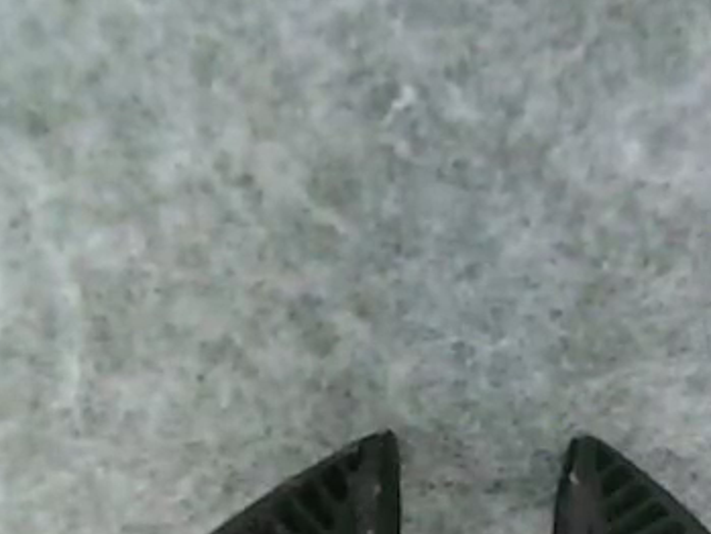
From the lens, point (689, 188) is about 10 cm away.
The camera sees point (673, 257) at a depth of 10 cm.
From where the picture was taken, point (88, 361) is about 11 cm away.
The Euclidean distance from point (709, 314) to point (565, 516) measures 3 cm.
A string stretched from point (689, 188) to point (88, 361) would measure 7 cm.
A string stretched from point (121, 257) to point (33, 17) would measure 3 cm.
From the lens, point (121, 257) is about 11 cm away.
